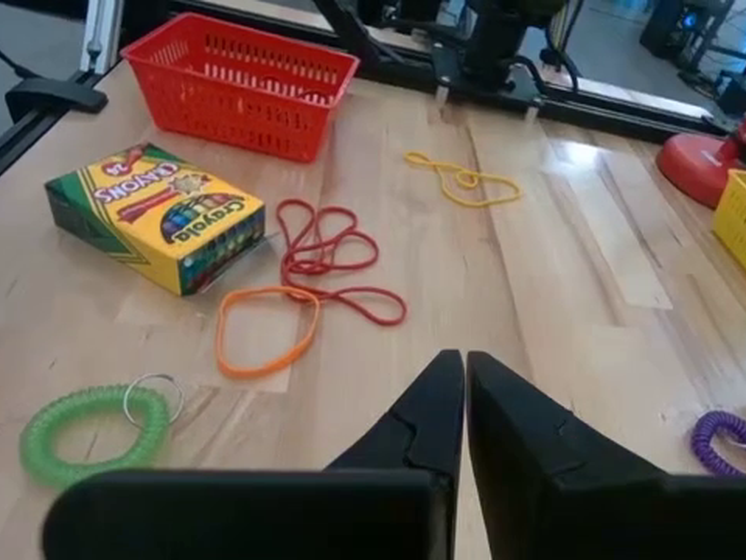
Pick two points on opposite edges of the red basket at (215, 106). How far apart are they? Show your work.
Actual size ≈ 14.7 cm
Edges: (123, 57), (332, 111)
Size in the image = sqrt((332 - 123)^2 + (111 - 57)^2) = 216 px
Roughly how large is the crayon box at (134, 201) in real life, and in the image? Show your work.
Actual size ≈ 10.2 cm
Edges: (77, 171), (236, 257)
Size in the image = sqrt((236 - 77)^2 + (257 - 171)^2) = 181 px
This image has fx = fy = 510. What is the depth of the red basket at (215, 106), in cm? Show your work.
Distance = focal length * actual size / size in the image = 510 * 14.7 / 216 = 34.7 cm
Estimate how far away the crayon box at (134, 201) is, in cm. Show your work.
Distance = focal length * actual size / size in the image = 510 * 10.2 / 181 = 28.7 cm
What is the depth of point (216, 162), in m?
0.38
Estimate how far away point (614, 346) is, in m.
0.34
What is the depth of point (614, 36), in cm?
398.7
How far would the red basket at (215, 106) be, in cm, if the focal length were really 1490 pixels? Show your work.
Distance = focal length * actual size / size in the image = 1490 * 14.7 / 216 = 101.4 cm
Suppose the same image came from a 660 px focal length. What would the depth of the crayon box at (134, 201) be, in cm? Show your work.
Distance = focal length * actual size / size in the image = 660 * 10.2 / 181 = 37.2 cm
